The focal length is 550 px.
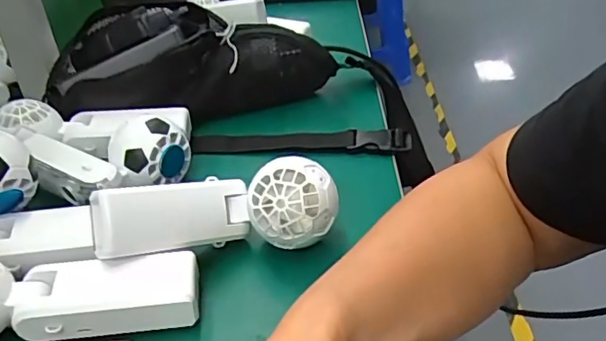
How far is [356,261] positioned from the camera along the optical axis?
26.1cm

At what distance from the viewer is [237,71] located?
52.6 cm

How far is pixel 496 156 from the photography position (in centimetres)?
32.1

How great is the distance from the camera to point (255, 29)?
1.782 ft

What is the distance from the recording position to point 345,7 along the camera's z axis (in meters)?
0.861

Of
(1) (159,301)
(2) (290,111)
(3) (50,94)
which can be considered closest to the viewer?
(1) (159,301)

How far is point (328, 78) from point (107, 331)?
0.342 metres

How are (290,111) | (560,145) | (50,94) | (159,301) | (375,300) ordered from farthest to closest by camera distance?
(290,111) → (50,94) → (159,301) → (560,145) → (375,300)

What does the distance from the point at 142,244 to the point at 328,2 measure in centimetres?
59.4

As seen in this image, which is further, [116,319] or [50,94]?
[50,94]

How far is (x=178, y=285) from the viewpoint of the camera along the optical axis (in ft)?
1.090

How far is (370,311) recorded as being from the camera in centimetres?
23.5

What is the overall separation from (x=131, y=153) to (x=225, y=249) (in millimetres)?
105

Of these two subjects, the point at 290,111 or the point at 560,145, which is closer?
the point at 560,145

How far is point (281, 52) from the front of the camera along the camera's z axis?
0.535 metres

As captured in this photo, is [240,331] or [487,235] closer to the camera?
[487,235]

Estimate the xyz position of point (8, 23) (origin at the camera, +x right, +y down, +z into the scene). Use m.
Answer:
(-0.301, -0.150, 0.552)

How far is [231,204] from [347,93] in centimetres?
25.7

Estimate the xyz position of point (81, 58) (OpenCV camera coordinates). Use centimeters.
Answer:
(-22.5, -11.4, 55.0)

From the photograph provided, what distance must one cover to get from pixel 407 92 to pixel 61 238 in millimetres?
1871

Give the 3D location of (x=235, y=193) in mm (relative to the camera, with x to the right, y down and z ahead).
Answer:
(-48, 16, 388)

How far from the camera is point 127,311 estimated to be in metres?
0.323

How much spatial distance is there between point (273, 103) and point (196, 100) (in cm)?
8.5
